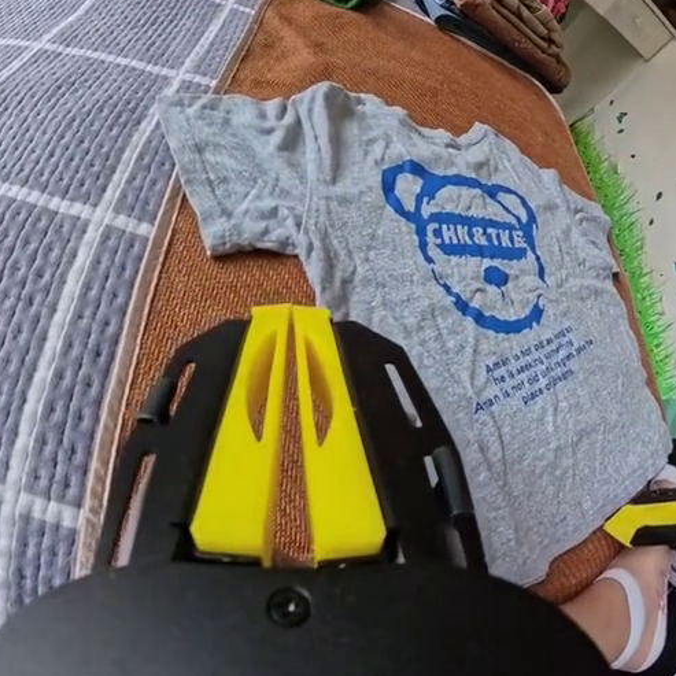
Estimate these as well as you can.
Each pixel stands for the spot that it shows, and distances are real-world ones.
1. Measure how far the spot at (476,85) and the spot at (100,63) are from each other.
809 mm
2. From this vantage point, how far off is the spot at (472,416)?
437 mm
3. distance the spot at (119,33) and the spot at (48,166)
312 mm
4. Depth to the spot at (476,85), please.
779 mm
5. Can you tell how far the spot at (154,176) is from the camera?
372 mm
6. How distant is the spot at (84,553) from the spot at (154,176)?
377 mm
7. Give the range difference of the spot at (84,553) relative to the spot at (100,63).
-156 mm
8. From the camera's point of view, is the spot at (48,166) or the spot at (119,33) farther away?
The spot at (119,33)
